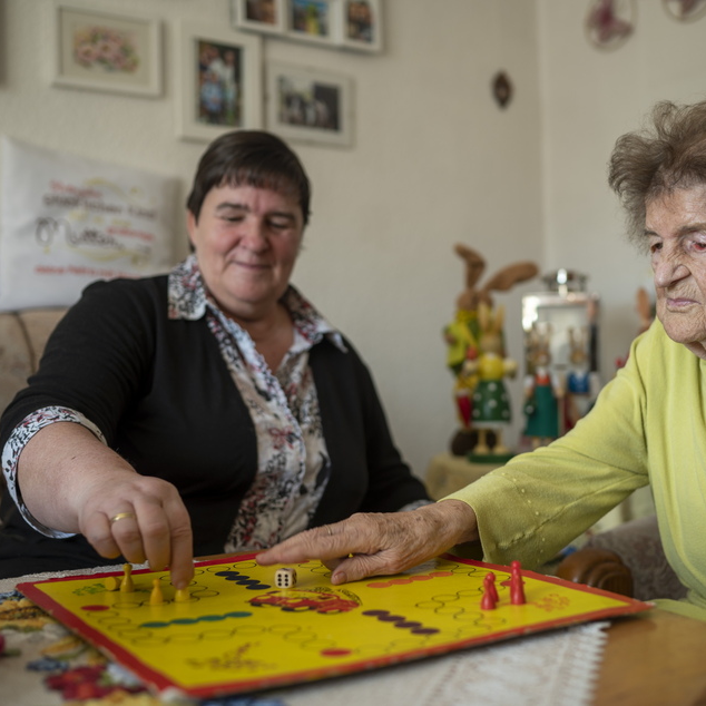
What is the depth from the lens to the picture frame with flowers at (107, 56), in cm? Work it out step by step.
Edge pixels: (52, 50), (162, 50)
Real span parallel to the image plane: about 29.0 cm
Apparent span = 162 - 52 = 110 px
Focal length: about 800 px
Depth = focal length * real span / apparent span = 800 * 29.0 / 110 = 210.9 cm
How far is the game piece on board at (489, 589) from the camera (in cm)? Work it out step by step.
Edge pixels: (492, 571), (486, 610)
Real span parallel to the image plane: about 3.4 cm
Apparent span = sqrt((492 - 486)^2 + (610 - 571)^2) = 39 px
Depth = focal length * real span / apparent span = 800 * 3.4 / 39 = 69.7 cm
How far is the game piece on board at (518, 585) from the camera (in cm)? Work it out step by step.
Edge pixels: (514, 561), (518, 605)
Real span parallel to the image plane: about 3.9 cm
Apparent span = sqrt((518 - 514)^2 + (605 - 561)^2) = 44 px
Depth = focal length * real span / apparent span = 800 * 3.9 / 44 = 70.9 cm
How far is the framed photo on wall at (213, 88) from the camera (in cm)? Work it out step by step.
Edge pixels: (207, 22), (207, 141)
Real span parallel to the image plane: about 34.0 cm
Apparent span = 141 - 22 = 119 px
Depth = focal length * real span / apparent span = 800 * 34.0 / 119 = 228.6 cm
